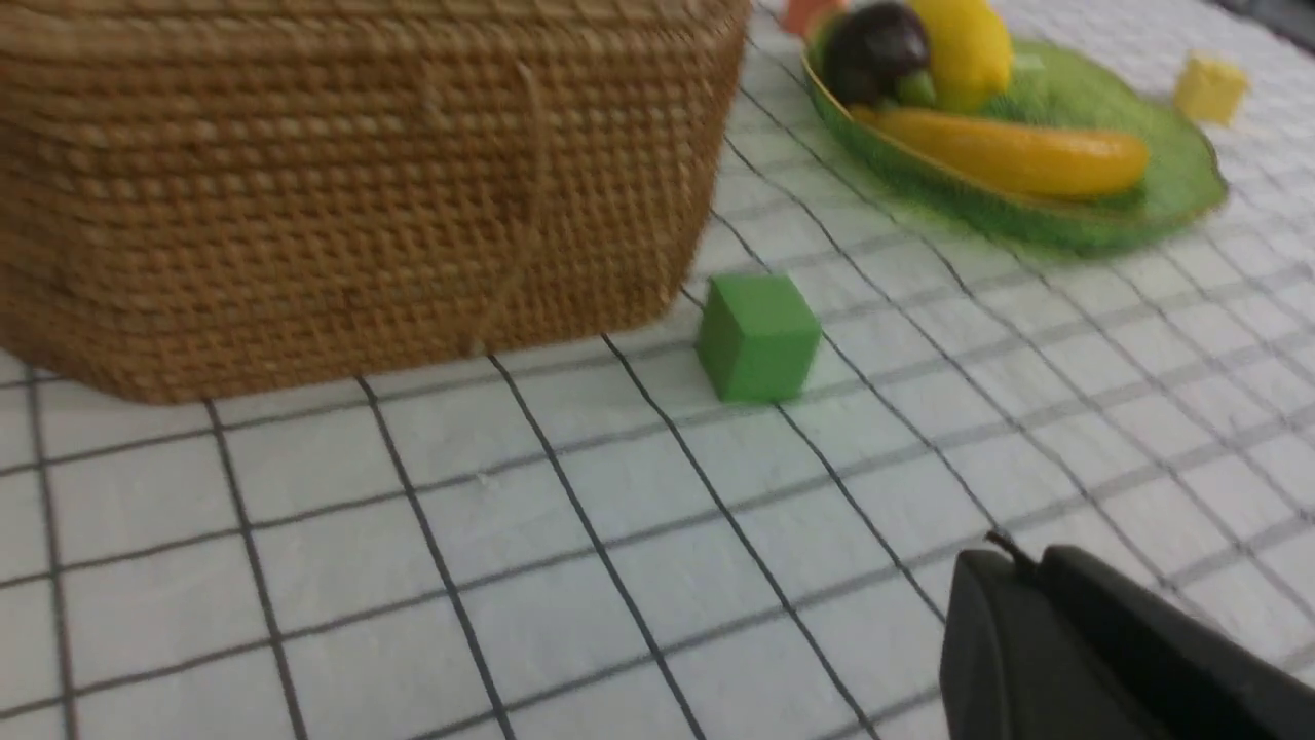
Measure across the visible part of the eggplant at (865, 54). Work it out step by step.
True span ≈ 6.1 cm
Edges: (823, 55), (929, 53)
Span in pixels = √((929 − 823)² + (55 − 53)²) = 106 px
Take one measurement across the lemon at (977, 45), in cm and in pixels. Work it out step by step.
True span ≈ 5.0 cm
Edges: (930, 59), (1010, 37)
Span in pixels = √((1010 − 930)² + (59 − 37)²) = 83 px
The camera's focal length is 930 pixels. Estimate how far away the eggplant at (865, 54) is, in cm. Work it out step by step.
Depth = focal length × true span / span in pixels = 930 × 6.1 / 106 = 53.5 cm
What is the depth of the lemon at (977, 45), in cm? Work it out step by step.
Depth = focal length × true span / span in pixels = 930 × 5.0 / 83 = 56.0 cm
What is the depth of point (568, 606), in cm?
27.1
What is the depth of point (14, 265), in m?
0.270
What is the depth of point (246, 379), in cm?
30.3
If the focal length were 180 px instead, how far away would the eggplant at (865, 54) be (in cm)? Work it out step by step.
Depth = focal length × true span / span in pixels = 180 × 6.1 / 106 = 10.4 cm
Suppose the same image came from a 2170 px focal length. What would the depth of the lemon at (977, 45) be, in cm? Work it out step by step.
Depth = focal length × true span / span in pixels = 2170 × 5.0 / 83 = 130.7 cm
